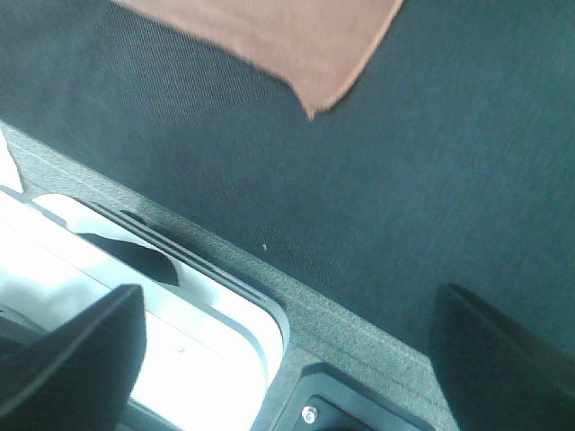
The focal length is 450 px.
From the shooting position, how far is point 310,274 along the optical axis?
1.041 feet

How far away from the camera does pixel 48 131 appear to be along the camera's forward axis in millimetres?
357

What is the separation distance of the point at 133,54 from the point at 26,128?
0.340ft

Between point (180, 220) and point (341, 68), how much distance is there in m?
0.165

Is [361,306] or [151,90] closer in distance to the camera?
[361,306]

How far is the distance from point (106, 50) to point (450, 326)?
346 millimetres

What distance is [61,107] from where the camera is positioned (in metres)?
0.358

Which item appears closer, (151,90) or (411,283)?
(411,283)

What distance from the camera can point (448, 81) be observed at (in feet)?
1.064

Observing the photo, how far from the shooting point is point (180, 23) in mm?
353

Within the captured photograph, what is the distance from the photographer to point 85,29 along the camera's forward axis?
36.4 cm

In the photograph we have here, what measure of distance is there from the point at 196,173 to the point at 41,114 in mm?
137

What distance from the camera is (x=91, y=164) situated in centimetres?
34.9

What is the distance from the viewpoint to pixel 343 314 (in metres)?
0.313

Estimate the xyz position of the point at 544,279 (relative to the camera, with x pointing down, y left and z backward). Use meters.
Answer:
(0.052, -0.169, -0.299)

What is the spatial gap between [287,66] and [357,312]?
0.186m

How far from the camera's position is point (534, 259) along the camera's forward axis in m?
0.301

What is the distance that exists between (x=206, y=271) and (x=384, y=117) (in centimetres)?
17.1

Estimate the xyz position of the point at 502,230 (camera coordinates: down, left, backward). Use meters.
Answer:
(0.020, -0.145, -0.306)

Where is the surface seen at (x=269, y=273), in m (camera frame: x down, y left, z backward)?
(0.053, 0.013, -0.321)
